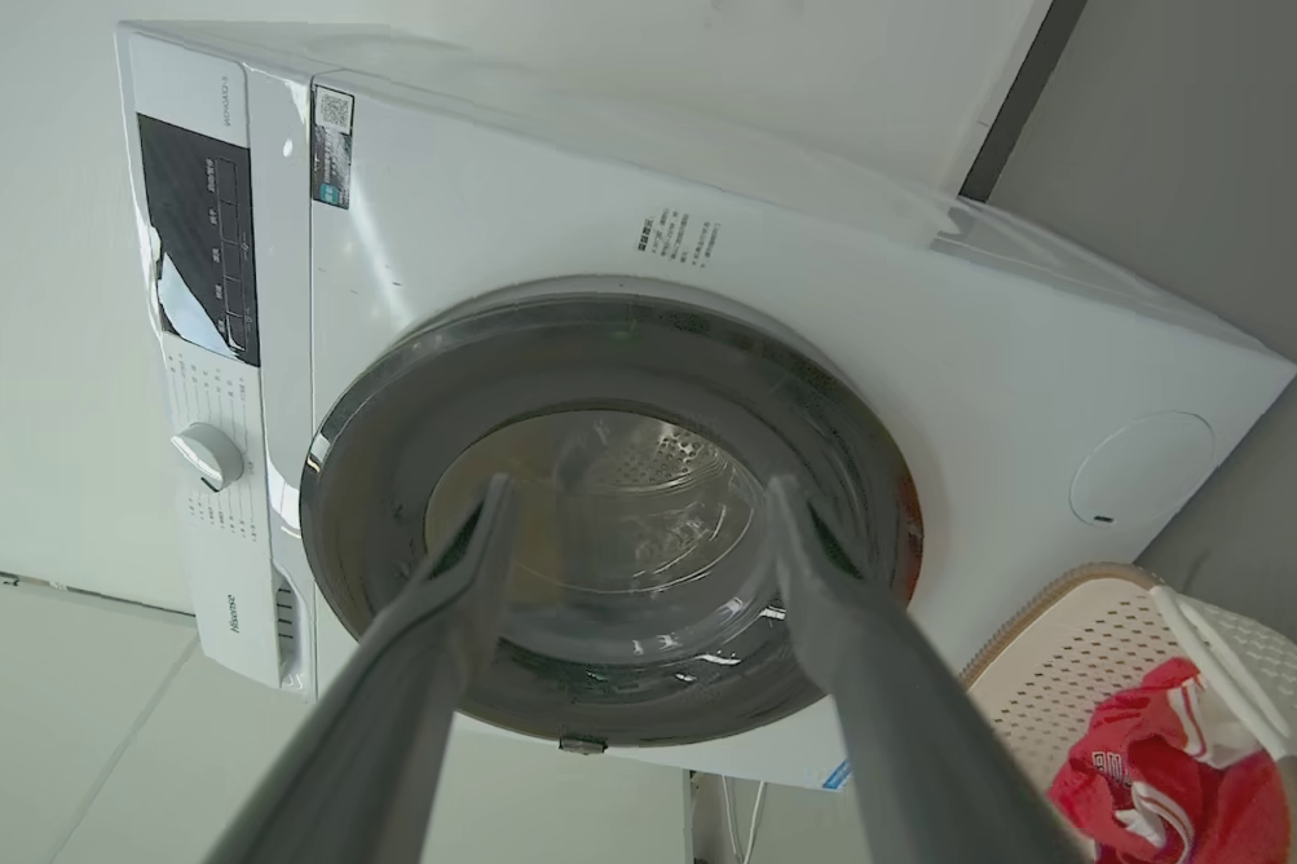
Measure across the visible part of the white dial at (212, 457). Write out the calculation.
True span ≈ 5.3 cm
Edges: (188, 427), (232, 482)
Span in pixels = √((232 − 188)² + (482 − 427)²) = 70 px
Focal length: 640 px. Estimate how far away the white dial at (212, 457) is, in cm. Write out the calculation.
Depth = focal length × true span ÷ span in pixels = 640 × 5.3 ÷ 70 = 48.5 cm
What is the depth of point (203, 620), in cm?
62.8
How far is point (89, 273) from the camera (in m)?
1.088
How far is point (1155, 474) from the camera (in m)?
0.497
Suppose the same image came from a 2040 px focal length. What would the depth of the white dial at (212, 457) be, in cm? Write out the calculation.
Depth = focal length × true span ÷ span in pixels = 2040 × 5.3 ÷ 70 = 154.5 cm
